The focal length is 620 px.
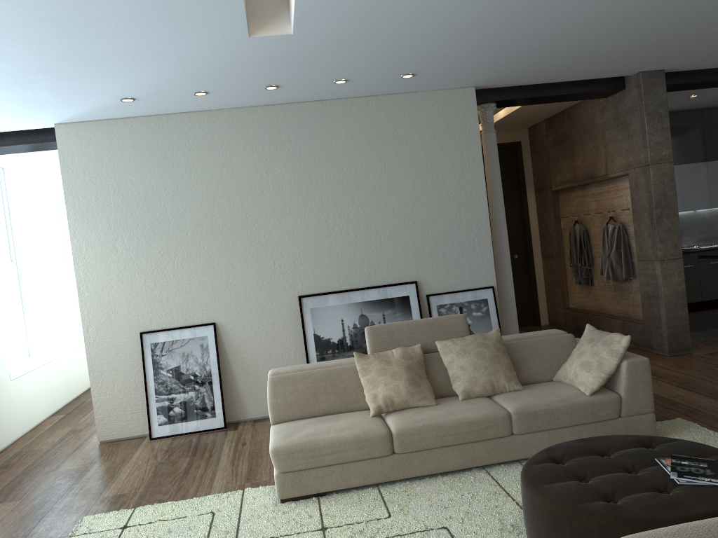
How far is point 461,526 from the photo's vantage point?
3.30m

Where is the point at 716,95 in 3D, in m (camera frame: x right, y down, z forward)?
(4.87, -2.36, 8.46)

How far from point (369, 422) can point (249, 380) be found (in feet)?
7.20

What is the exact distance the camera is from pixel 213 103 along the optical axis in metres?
5.66

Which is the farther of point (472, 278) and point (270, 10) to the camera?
point (472, 278)

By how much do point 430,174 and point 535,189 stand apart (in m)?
3.72

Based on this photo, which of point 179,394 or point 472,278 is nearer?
point 179,394

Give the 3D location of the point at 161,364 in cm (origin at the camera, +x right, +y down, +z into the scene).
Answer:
(-185, 90, 582)

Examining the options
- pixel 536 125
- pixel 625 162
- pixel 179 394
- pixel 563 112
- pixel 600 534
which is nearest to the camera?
pixel 600 534

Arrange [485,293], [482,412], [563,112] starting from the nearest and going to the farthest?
[482,412] → [485,293] → [563,112]

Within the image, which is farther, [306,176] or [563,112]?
[563,112]

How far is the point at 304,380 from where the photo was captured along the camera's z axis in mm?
4481

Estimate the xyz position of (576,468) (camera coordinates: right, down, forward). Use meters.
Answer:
(1.06, 0.98, 3.04)

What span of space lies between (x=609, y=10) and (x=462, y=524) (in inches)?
141

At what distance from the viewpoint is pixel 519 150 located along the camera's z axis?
30.6ft

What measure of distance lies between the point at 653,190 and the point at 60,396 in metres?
7.26

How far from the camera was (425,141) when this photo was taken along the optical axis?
6.16m

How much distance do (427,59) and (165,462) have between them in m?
3.90

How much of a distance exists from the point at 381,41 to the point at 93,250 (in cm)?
329

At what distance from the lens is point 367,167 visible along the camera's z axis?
6098 millimetres

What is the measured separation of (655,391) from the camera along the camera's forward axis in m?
5.38

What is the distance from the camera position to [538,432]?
407cm

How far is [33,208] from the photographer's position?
765 centimetres
